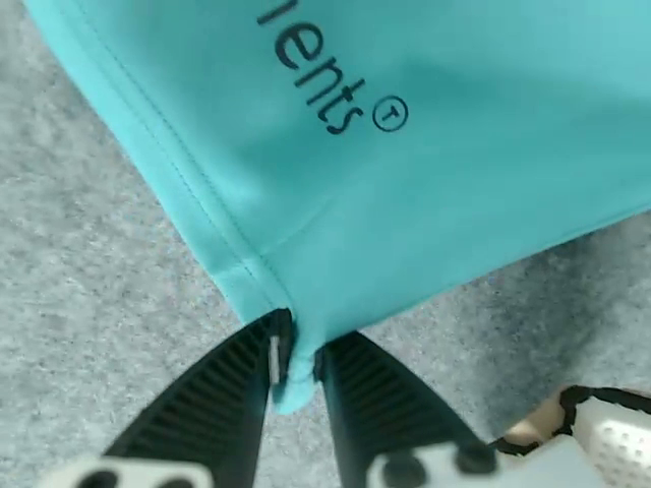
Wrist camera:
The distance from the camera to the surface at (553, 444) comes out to 229 mm.
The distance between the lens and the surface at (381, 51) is 144 mm.
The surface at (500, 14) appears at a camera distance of 141 mm.
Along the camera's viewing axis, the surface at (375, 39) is 142 mm out.
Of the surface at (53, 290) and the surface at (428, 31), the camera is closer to the surface at (428, 31).
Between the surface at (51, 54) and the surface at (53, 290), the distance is 89 mm.
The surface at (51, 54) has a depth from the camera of 145 mm.
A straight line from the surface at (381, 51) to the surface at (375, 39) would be 4 mm long.
